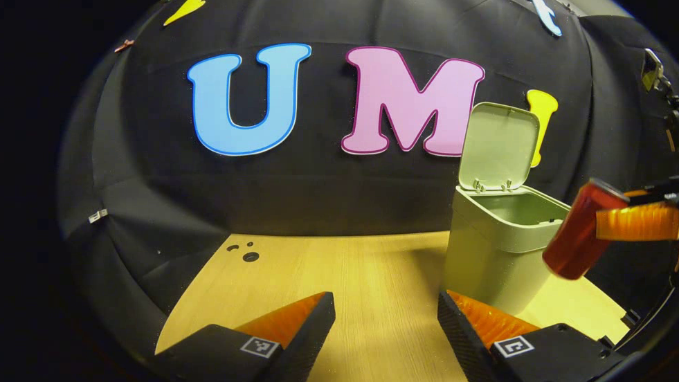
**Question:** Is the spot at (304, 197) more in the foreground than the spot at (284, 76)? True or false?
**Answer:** False.

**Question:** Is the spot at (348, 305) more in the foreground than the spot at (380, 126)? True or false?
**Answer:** True.

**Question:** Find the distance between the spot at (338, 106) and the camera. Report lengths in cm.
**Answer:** 47.5 centimetres.

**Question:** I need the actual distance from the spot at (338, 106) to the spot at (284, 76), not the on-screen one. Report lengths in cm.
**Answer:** 15.1 centimetres.

